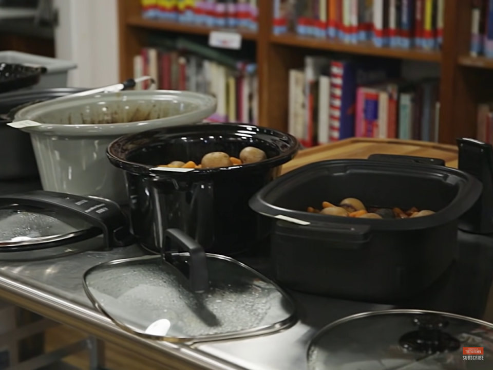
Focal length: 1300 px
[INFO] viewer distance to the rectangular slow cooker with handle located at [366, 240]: 1.77 m
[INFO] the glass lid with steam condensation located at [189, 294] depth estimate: 1.83 m
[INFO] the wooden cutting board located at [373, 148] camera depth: 2.70 m
